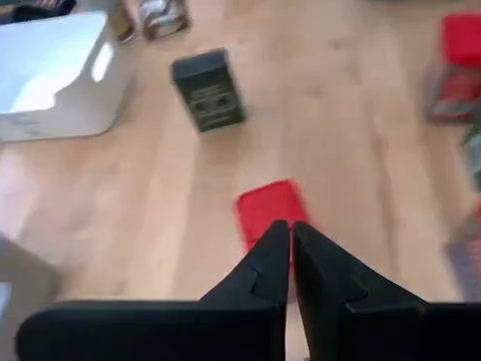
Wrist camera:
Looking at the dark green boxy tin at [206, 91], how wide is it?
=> 5.4 centimetres
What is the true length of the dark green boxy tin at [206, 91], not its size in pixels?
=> 8.1 centimetres
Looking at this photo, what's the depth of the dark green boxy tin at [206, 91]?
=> 32.7 centimetres
